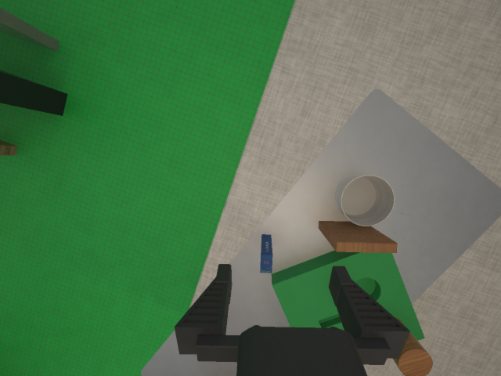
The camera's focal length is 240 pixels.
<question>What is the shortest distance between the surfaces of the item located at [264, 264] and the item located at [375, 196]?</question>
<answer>Approximately 104 mm</answer>
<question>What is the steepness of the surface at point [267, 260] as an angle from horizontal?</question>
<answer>Approximately 1 deg</answer>
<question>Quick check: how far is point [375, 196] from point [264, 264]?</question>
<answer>Approximately 194 mm</answer>
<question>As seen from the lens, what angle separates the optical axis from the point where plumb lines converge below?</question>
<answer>Approximately 8 deg</answer>
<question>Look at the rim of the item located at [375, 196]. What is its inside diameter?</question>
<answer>Approximately 66 mm</answer>
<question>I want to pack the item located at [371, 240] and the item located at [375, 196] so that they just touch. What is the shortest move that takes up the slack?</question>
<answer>Approximately 5 mm</answer>
